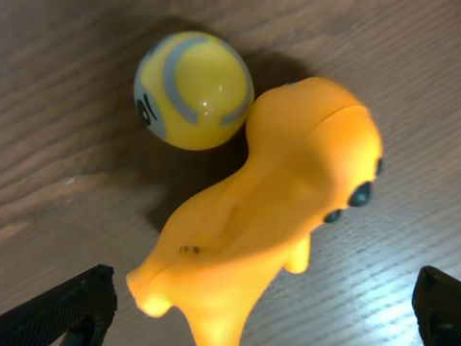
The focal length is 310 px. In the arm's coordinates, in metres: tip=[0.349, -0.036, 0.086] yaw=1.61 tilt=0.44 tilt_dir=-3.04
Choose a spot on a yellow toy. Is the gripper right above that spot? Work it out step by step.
Yellow toy: pixel (234, 236)
Going straight down, the gripper lands at: (259, 252)
Offset right in the picture ≈ -0.011 m
Offset up in the picture ≈ 0.006 m
Picture right, in the arm's axes = (cos(yaw), sin(yaw)) = (cos(1.61), sin(1.61)) = (-0.039, 0.999)
Picture up, in the arm's axes = (-sin(yaw), cos(yaw)) = (-0.999, -0.039)
Move = offset right × picture right + offset up × picture up = -0.011 × (-0.039, 0.999) + 0.006 × (-0.999, -0.039) = (-0.006, -0.011) m
Goal = tip + move = (0.349, -0.036) + (-0.006, -0.011) = (0.343, -0.047) m
Length of the move = √((-0.006)² + (-0.011)²) = 0.013 m
Lined up (within 0.02 m)? 0.013 < 0.02, so yes
